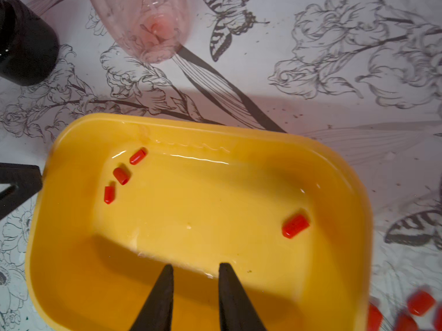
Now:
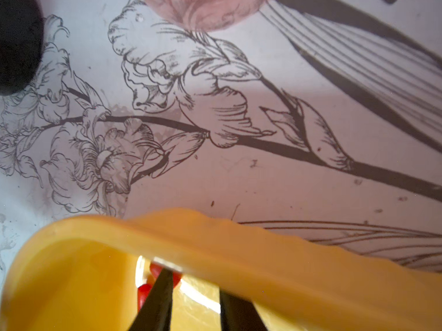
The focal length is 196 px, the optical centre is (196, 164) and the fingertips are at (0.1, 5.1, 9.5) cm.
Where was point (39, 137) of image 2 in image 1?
[47, 112]
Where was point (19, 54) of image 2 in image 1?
[41, 62]
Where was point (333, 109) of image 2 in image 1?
[197, 98]
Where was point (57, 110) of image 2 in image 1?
[63, 96]
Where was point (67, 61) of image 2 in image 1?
[73, 70]
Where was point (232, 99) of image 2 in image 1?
[159, 93]
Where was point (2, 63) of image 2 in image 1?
[29, 66]
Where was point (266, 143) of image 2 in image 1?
[172, 112]
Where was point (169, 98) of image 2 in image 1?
[130, 92]
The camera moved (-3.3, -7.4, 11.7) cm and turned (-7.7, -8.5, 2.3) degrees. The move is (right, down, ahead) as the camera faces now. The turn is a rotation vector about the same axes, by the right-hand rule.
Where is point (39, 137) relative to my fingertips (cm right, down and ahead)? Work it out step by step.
Same point in image 1: (47, 112)
Lens distortion: small, but non-square pixels can throw off triangulation
Depth ≈ 16.6 cm
Right of the camera ≈ -13.3 cm
Down from the camera ≈ -2.1 cm
From the fingertips = (right, down, depth) − fingertips = (-13.3, -2.1, 16.6) − (0.1, 5.1, 9.5) = (-13.4, -7.2, 7.1) cm
Is that point where the fingertips would close? no
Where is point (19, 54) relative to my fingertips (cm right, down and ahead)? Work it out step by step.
Same point in image 1: (41, 62)
Lens distortion: small
Without the rotation = (41, 62) rotated by (7.7, 8.5, -2.3) degrees = (70, 45)
Shift in x = 70 − 19 = 51 px
Pixels from centre = 70 − 196 = -126 px
Depth = (focal length × move right − pixels from centre × move ahead) ÷ shift = (196 × (-3.3) − (-126) × 11.7) ÷ 51 = (-646.8 − (-1474.2)) ÷ 51 = 827.4 ÷ 51 = 16.2 cm
Right of the camera ≈ -14.6 cm
Down from the camera ≈ -8.5 cm
From the fingertips = (right, down, depth) − fingertips = (-14.6, -8.5, 16.2) − (0.1, 5.1, 9.5) = (-14.7, -13.6, 6.7) cm
Is that point where the fingertips would close? no
